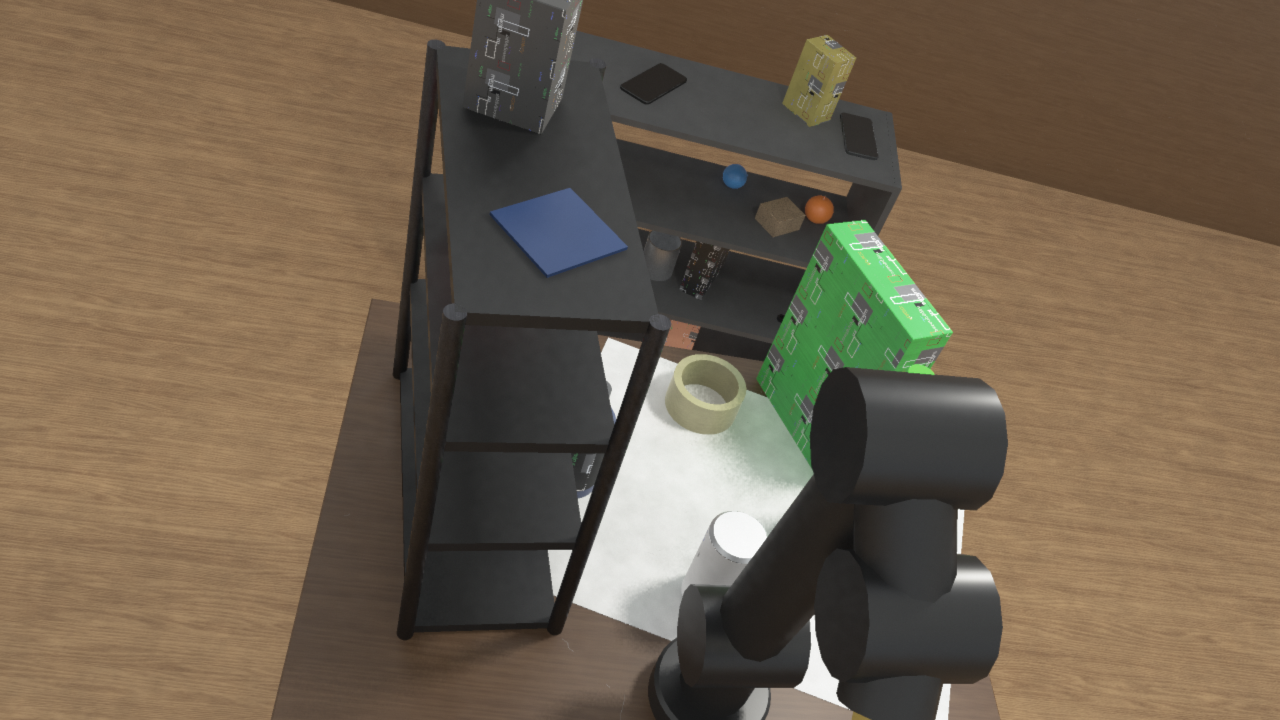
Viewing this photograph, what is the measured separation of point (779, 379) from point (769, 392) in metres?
0.034

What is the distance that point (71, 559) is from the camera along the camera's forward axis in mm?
2091

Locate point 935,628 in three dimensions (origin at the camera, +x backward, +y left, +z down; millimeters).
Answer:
(-760, -206, 187)

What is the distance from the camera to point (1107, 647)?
2526 mm

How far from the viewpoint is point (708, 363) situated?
4.685 feet

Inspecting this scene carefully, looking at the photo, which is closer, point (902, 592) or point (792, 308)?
point (902, 592)

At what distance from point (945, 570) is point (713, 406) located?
623 millimetres

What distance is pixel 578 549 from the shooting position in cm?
104.3

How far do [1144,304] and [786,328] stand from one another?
2554 millimetres

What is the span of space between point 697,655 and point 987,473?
0.389 metres

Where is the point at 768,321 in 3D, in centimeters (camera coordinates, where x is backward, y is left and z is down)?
(-263.2, -31.0, -9.3)

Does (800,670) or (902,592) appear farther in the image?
(800,670)

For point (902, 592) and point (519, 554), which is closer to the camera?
point (902, 592)

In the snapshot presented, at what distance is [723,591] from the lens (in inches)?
40.66

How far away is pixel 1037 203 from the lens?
148.95 inches

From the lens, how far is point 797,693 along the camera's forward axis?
1.175 meters

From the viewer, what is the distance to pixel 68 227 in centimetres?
266.9
